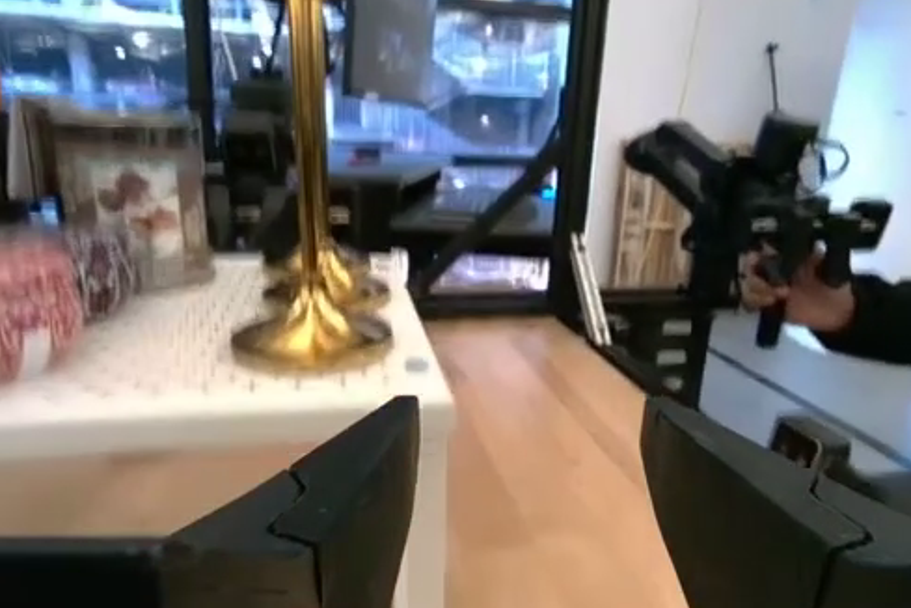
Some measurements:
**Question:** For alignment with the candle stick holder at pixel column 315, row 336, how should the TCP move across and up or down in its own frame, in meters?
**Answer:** To center the candle stick holder at pixel column 315, row 336 on the tool axis, the gripper moves 0.08 meters to the left and 0.04 meters down.

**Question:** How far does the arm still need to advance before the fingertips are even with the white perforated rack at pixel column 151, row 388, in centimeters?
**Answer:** The white perforated rack at pixel column 151, row 388 is 10 centimeters ahead.

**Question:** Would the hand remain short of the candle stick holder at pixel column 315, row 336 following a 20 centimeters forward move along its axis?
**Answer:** No.

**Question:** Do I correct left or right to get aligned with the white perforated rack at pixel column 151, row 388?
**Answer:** For the white perforated rack at pixel column 151, row 388, it's left.

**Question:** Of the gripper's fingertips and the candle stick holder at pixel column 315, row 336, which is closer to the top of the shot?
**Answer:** The candle stick holder at pixel column 315, row 336 is closer to the top edge than the gripper's fingertips.

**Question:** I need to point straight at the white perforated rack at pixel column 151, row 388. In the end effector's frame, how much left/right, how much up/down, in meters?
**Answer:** To center the white perforated rack at pixel column 151, row 388 on the tool axis, the gripper moves 0.13 meters to the left and 0.04 meters down.

